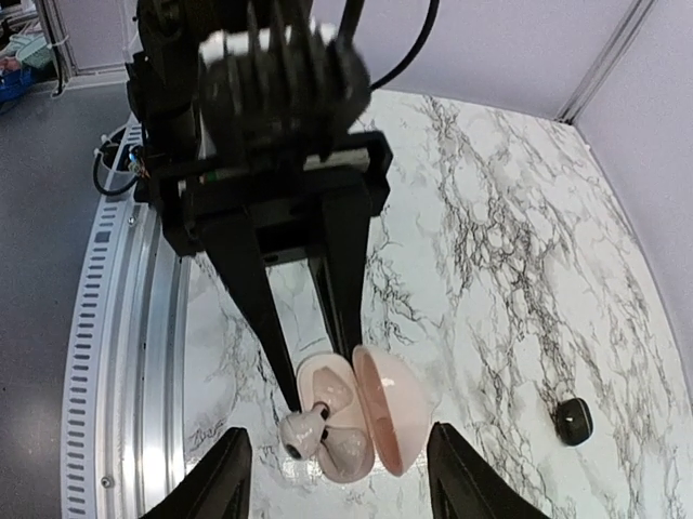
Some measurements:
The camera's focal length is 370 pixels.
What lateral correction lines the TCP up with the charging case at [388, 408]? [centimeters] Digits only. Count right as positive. 1.5
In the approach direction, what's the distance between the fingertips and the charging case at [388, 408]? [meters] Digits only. 0.015
